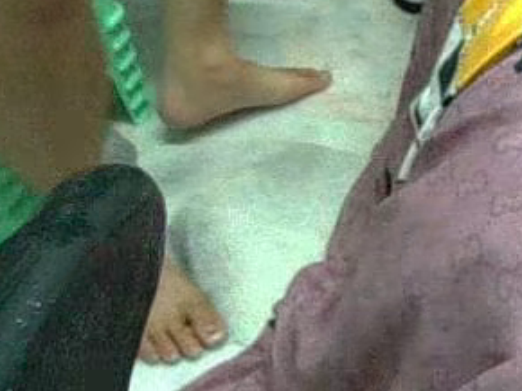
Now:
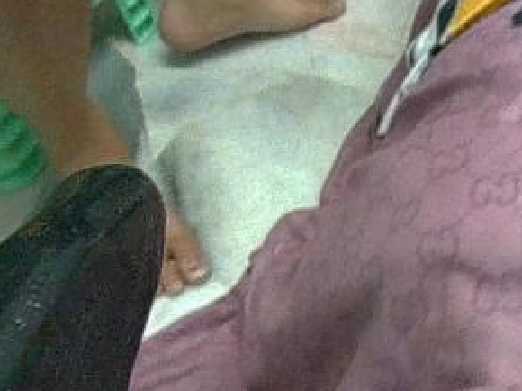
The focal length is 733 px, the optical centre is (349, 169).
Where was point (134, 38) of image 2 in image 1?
[132, 120]
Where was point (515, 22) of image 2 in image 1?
[517, 69]
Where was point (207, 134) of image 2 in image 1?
[212, 204]
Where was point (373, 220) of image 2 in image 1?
[408, 243]
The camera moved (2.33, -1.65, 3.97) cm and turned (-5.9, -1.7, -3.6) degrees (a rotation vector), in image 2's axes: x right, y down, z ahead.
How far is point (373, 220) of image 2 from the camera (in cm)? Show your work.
Same point in image 1: (408, 243)
Lens distortion: small
Without the rotation = (408, 243) rotated by (5.9, 1.7, 3.6) degrees = (427, 172)
Disparity in x = 427 − 373 = 54 px
Pixels from centre = 427 − 349 = 78 px
Depth = (focal length × move right − pixels from centre × move ahead) / disparity = (733 × 2.33 − 78 × 3.97) / 54 = (1707.89 − 309.66) / 54 = 1398.23 / 54 = 25.9 cm
